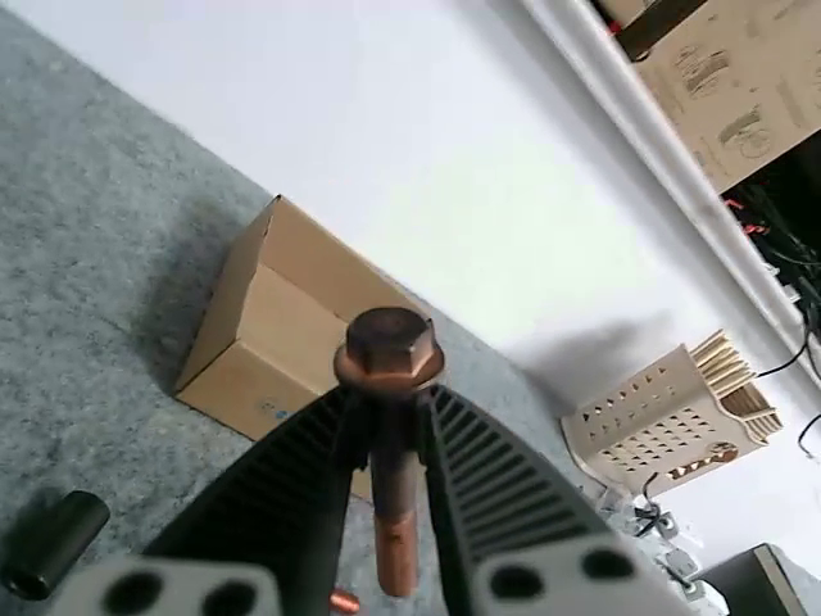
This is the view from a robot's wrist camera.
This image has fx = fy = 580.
Side to side, the width of the beige slotted holder is about 13.0 centimeters.
At its longest, the beige slotted holder measures roughly 21.0 centimeters.
Measured in 3D, the distance from the beige slotted holder at [690, 413] to the box at [291, 285] is 42.4 centimeters.
